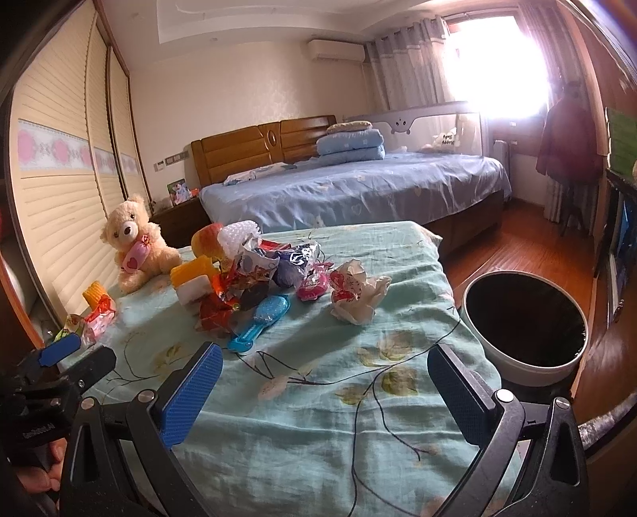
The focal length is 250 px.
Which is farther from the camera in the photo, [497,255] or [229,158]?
[229,158]

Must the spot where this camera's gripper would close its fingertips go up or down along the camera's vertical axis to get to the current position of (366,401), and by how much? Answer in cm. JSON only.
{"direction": "down", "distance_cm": 6.5}

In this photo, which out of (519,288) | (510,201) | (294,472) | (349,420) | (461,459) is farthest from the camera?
(510,201)

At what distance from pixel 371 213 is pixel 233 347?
2.162 feet

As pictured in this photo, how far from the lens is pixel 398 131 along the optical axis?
2023 millimetres

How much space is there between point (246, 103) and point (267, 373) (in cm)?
290.2

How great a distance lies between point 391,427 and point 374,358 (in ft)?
0.25

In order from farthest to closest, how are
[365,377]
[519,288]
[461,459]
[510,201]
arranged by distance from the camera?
[510,201] → [519,288] → [365,377] → [461,459]

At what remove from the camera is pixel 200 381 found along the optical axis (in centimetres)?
8.3

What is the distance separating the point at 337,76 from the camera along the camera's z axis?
2511 mm

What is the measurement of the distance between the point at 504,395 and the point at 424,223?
982 mm

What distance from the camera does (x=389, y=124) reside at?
6.824ft

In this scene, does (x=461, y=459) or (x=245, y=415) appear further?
(x=245, y=415)

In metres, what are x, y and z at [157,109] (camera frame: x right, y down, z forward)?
(-1.750, -1.732, 1.697)

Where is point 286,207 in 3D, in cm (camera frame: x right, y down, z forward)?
(-10.8, -18.8, 68.2)

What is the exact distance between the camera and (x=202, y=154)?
2093mm

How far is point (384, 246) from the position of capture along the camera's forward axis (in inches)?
16.14

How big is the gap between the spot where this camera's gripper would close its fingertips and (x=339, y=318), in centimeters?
13.7

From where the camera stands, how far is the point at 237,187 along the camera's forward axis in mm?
1557

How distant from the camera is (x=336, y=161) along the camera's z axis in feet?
5.86

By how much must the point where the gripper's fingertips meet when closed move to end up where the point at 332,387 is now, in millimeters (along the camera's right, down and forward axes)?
(6, 61, 64)

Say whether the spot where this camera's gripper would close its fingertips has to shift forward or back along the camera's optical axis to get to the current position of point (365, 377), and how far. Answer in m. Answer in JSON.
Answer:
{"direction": "forward", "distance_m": 0.065}

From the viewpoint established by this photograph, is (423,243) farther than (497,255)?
No

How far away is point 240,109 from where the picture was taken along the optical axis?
7.091 ft

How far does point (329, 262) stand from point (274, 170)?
2.04m

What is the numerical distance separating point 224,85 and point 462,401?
10.074 feet

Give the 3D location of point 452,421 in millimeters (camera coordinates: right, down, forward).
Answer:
(93, 108, 136)
